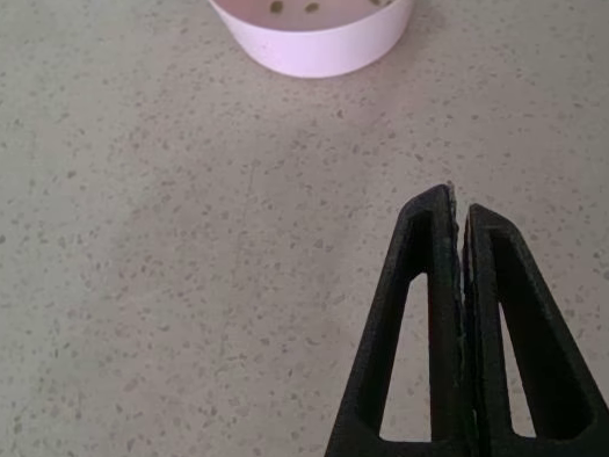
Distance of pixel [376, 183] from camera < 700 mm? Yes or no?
Yes
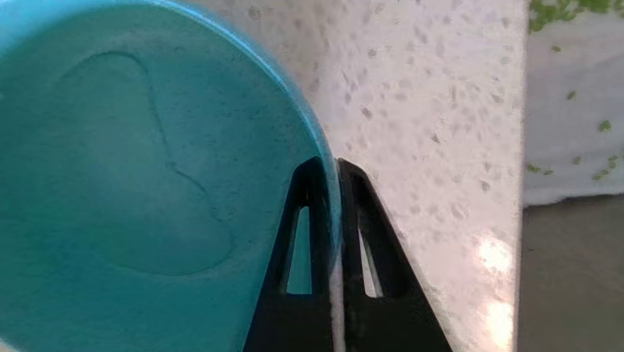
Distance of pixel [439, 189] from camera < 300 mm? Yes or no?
Yes
